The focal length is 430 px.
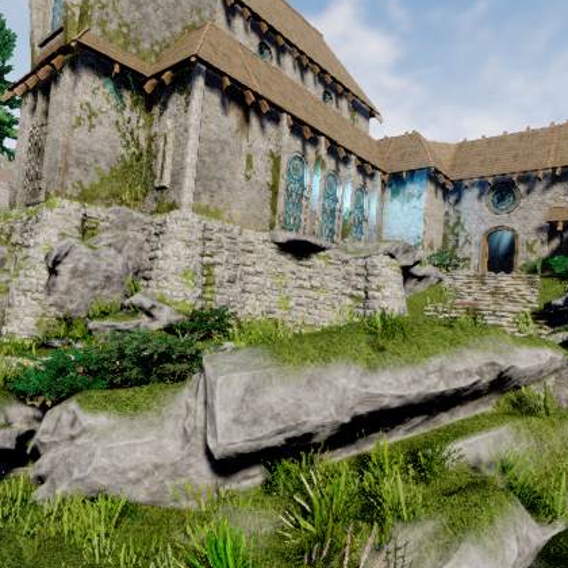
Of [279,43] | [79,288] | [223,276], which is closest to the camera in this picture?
[79,288]

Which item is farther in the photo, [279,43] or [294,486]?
[279,43]

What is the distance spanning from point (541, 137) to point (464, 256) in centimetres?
822

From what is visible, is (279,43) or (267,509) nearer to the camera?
(267,509)

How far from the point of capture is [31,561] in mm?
5418

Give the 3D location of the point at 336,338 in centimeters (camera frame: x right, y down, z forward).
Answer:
(92, 97, 763)

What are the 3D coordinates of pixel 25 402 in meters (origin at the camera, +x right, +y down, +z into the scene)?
(-4.72, 2.16, 7.85)

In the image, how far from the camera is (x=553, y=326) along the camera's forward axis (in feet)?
56.1

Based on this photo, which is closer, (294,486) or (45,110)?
(294,486)

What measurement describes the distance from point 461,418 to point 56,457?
7.03 meters

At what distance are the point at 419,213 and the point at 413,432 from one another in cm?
2056

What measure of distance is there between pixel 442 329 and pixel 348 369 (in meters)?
2.36

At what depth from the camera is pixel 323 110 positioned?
24.7 meters

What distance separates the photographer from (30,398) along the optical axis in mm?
8107

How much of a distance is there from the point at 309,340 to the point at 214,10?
19.9 metres

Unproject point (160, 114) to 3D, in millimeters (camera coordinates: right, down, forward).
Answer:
(-5112, -7004, 17970)

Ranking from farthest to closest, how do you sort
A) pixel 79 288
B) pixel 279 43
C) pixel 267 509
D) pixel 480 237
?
1. pixel 480 237
2. pixel 279 43
3. pixel 79 288
4. pixel 267 509

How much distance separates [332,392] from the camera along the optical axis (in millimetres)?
6691

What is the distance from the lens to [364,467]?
22.9ft

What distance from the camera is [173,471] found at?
682 cm

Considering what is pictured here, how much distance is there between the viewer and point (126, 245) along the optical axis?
51.0ft

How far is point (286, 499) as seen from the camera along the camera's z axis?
6.26 meters

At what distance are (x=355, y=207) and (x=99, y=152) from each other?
47.4 feet
